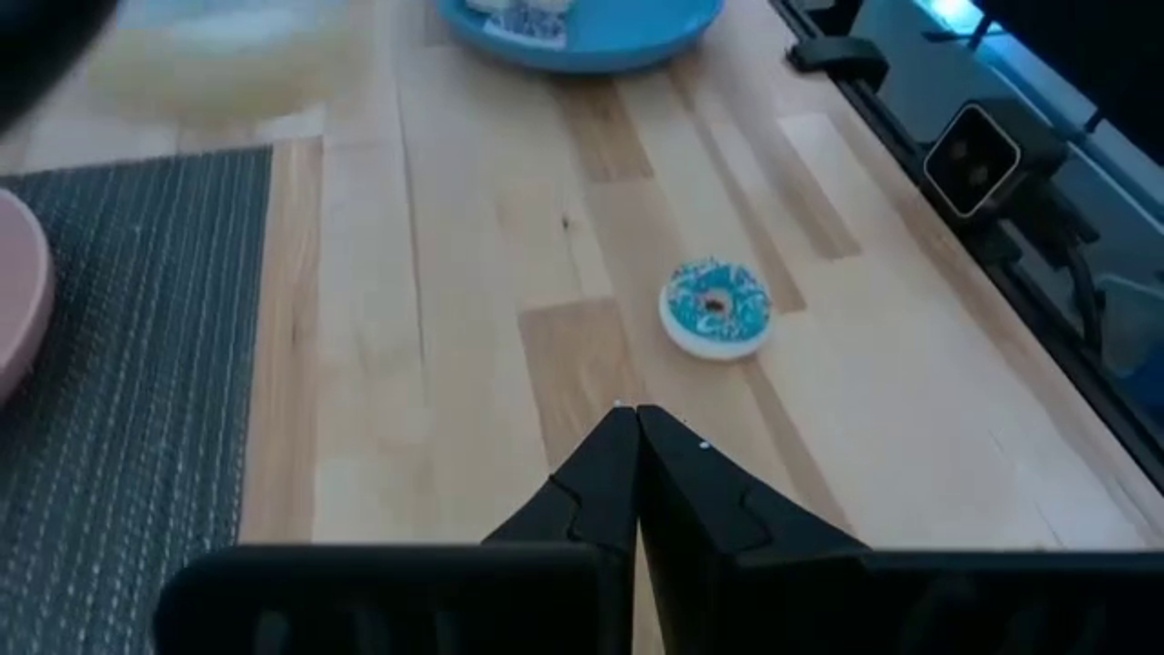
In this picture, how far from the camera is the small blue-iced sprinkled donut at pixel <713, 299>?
Roughly 10.1 inches.
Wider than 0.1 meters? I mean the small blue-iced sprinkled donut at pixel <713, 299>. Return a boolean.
False
